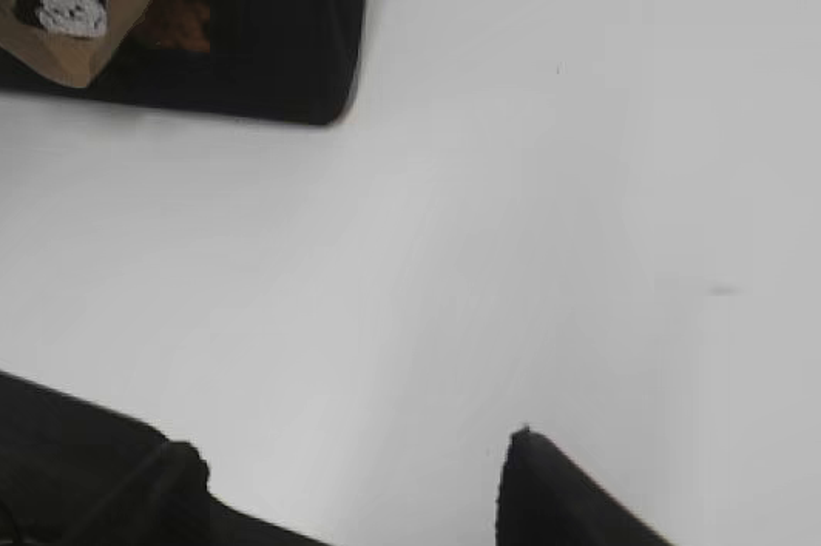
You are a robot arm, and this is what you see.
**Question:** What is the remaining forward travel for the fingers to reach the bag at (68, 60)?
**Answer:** 29.9 centimetres.

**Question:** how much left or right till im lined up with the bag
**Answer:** Left by 13.3 centimetres.

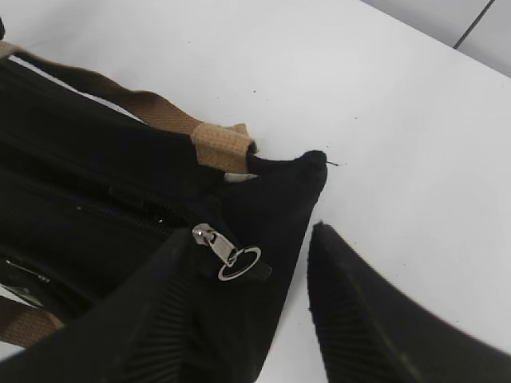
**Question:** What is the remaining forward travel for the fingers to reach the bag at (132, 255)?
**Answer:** 3.4 centimetres.

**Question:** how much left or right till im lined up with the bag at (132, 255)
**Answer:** Left by 4.9 centimetres.

